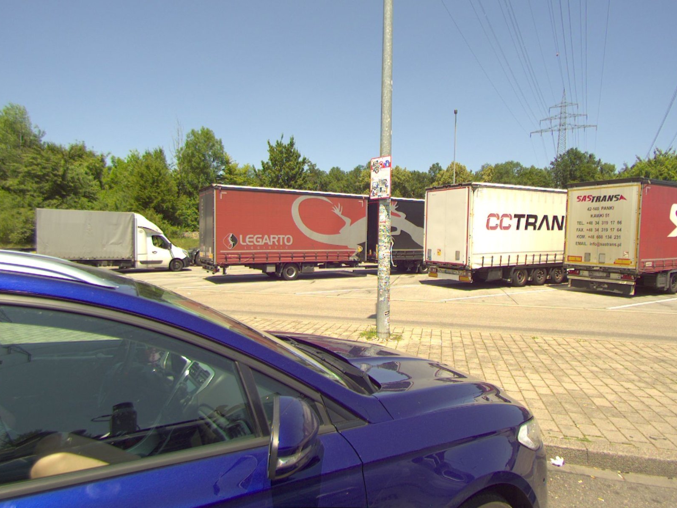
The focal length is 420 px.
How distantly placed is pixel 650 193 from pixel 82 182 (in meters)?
43.0

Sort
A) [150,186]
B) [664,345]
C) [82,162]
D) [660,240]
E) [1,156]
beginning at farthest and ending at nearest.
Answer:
[1,156] > [82,162] > [150,186] > [660,240] > [664,345]

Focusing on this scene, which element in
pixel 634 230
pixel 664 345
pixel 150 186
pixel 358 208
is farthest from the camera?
pixel 150 186

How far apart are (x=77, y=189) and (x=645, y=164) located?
51261 millimetres

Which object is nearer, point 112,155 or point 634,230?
point 634,230

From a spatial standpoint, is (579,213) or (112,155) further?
(112,155)

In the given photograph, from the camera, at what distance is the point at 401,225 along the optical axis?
22511 mm

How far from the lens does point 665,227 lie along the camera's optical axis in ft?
51.4

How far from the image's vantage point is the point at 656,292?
15.2m

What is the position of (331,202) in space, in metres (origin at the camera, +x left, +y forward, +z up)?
(0.37, 20.12, 2.36)

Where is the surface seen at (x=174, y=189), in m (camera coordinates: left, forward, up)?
(15.81, 39.71, 5.92)

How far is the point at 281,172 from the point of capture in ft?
142

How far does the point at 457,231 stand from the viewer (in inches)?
643

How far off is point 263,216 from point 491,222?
9.52 metres

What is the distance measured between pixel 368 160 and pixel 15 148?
4840cm

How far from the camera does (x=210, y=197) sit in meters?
17.2

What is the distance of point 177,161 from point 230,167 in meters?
6.80

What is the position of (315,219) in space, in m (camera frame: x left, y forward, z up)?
(1.13, 19.67, 1.56)

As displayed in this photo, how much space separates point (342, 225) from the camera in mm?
20548

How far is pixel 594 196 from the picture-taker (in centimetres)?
1562

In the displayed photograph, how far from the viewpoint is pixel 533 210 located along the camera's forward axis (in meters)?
17.9

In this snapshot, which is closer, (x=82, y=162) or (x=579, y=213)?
(x=579, y=213)

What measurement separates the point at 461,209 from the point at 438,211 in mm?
1245
